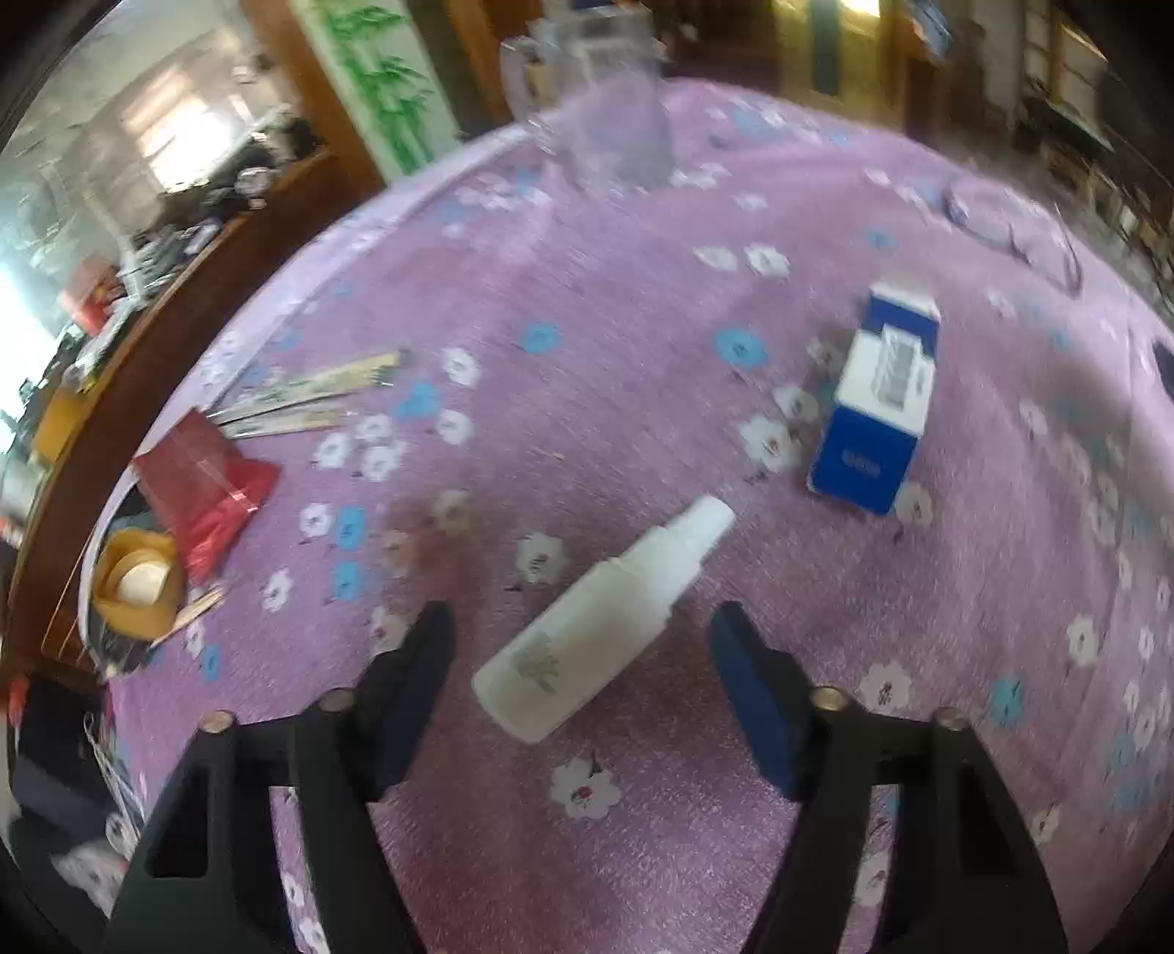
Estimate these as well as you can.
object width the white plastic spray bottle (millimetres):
30
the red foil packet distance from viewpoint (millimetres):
211
